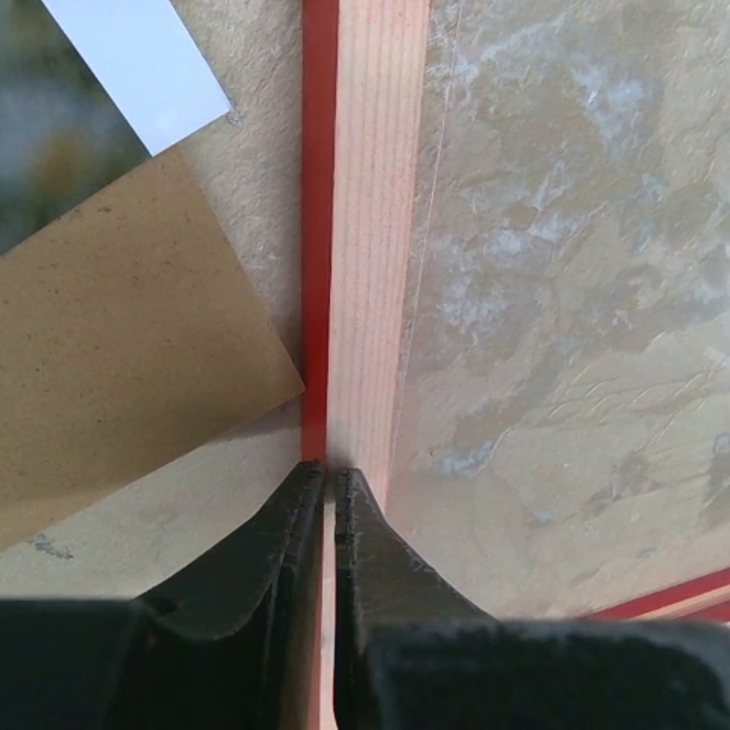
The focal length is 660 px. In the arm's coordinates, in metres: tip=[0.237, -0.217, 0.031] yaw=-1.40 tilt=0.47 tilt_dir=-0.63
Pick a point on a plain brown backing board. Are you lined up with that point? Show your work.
Plain brown backing board: at (96, 356)
Spot straight below the gripper: (309, 439)
Offset right in the image ~ -0.043 m
Offset up in the image ~ 0.031 m
Image right, in the arm's axes = (cos(yaw), sin(yaw)) = (cos(-1.40), sin(-1.40)) = (0.170, -0.985)
Image up, in the arm's axes = (-sin(yaw), cos(yaw)) = (0.985, 0.170)
Move = offset right * image right + offset up * image up = -0.043 * (0.170, -0.985) + 0.031 * (0.985, 0.170) = (0.023, 0.048) m
Target = tip + move = (0.237, -0.217) + (0.023, 0.048) = (0.260, -0.169) m
Distance to move = sqrt(0.023**2 + 0.048**2) = 0.053 m
Lined up (within 0.02 m)? 0.053 >= 0.02, so no
